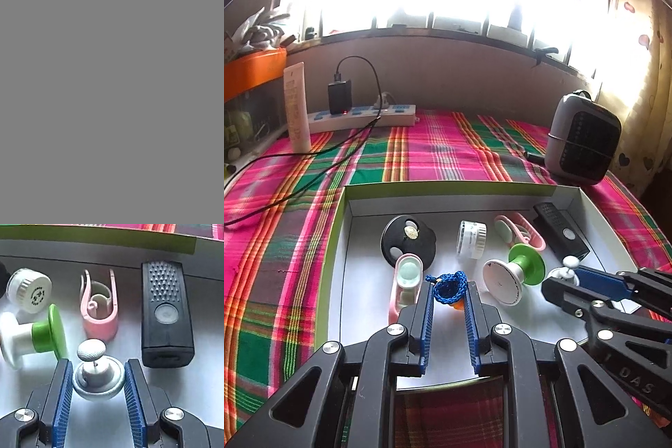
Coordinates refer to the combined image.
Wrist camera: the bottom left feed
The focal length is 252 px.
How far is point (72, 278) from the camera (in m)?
0.186
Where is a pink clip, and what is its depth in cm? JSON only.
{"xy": [99, 311], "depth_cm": 15.0}
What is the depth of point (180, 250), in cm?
15.9
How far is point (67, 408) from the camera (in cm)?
9.7
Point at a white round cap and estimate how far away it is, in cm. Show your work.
Location: (30, 289)
Edge pixels: (20, 310), (36, 271)
Span in the image = sqrt((36 - 20)^2 + (310 - 271)^2) = 42 px
Real span ≈ 2.7 cm
Depth = focal length * real span / span in the image = 252 * 2.7 / 42 = 16.2 cm
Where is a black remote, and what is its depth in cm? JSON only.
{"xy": [165, 311], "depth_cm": 13.1}
